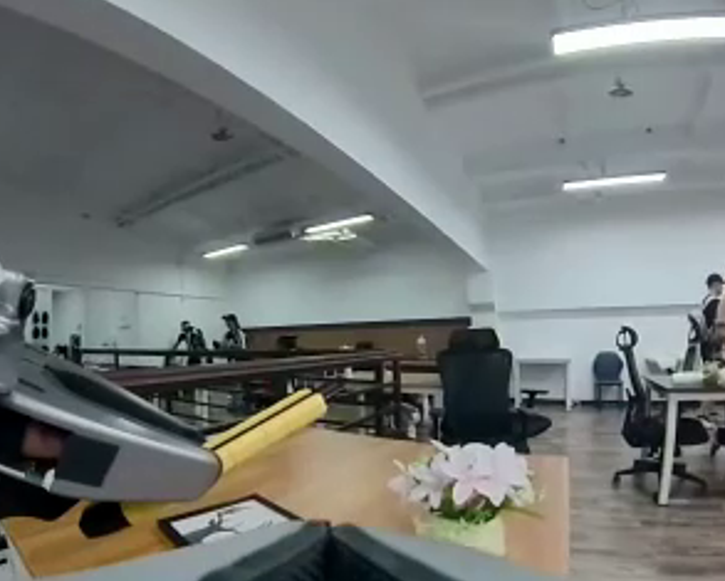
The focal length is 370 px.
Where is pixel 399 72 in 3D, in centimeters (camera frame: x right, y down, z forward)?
(35.0, -191.7, 313.5)

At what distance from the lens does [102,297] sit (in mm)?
4593

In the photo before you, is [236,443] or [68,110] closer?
[236,443]

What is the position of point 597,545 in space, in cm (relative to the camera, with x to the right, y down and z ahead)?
(127.4, 127.8, 154.2)

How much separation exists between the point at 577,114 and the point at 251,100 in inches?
147.28

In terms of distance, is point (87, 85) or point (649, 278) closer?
point (87, 85)

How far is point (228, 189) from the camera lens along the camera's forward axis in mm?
4813

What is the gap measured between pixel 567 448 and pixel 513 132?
3487mm

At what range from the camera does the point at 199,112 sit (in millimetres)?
3153

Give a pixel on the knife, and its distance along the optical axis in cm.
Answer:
(261,431), 17.9 cm

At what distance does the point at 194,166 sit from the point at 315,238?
2.17m

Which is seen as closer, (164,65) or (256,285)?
(164,65)

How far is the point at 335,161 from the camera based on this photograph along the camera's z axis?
91.51 inches

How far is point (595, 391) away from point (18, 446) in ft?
19.93

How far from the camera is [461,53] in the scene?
10.003 feet

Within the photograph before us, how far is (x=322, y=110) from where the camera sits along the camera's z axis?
2.06 metres

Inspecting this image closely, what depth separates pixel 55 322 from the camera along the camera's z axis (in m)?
4.34

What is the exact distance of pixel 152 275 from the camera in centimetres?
515.7
